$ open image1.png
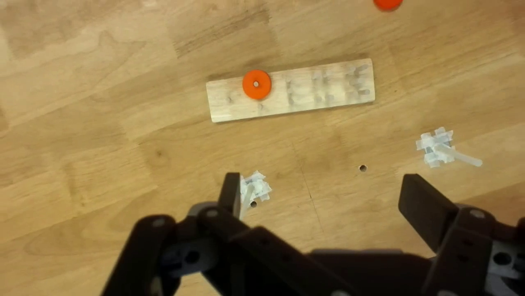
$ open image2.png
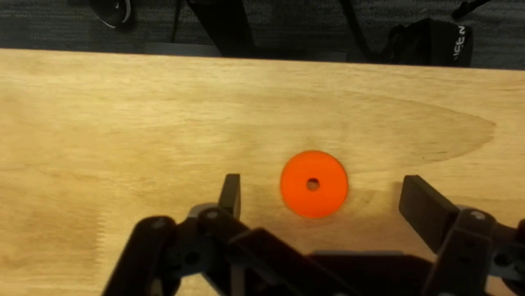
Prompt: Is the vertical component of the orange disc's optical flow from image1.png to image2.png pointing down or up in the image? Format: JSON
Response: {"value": "down"}

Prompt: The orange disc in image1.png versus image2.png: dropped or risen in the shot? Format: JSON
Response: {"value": "risen"}

